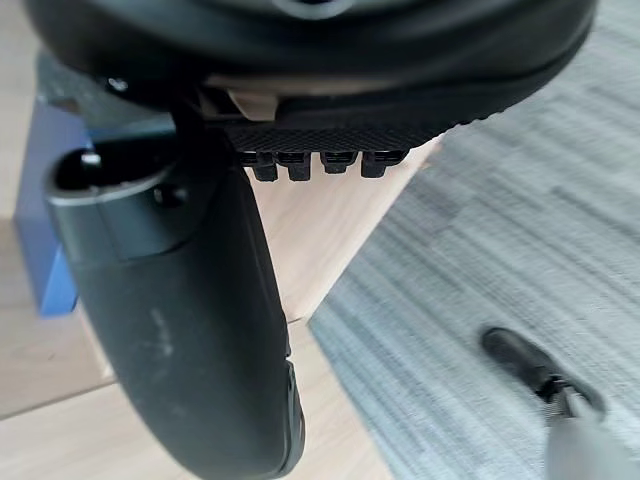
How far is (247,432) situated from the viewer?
0.08 metres

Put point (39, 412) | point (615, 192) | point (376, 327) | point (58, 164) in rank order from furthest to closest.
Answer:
point (376, 327) → point (615, 192) → point (39, 412) → point (58, 164)

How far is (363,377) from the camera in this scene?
0.66m

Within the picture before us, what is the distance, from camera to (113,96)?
0.05m

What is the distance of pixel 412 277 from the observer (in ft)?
1.98

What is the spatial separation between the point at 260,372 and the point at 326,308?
657 mm

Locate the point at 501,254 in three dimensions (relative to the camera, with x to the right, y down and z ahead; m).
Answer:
(0.304, 0.020, 0.521)

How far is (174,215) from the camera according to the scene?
0.163 feet

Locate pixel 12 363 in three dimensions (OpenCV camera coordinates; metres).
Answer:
(-0.361, 0.139, 0.337)

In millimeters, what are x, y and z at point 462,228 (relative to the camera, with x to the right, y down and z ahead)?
(252, -27, 555)

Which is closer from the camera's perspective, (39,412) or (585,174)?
(39,412)

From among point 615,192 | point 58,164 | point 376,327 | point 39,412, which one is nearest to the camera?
point 58,164

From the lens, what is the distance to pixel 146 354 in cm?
5.8

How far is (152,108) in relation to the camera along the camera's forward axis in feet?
0.16

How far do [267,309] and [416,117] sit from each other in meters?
0.05

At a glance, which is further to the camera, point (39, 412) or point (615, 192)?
point (615, 192)

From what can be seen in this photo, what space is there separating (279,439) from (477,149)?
1.917ft

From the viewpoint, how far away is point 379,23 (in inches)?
1.62

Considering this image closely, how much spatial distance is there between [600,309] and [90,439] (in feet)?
2.29

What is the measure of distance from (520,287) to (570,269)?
0.07 metres

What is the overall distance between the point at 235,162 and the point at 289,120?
1.4 centimetres

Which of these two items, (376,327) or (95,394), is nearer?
(95,394)

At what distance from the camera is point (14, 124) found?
1.390 ft
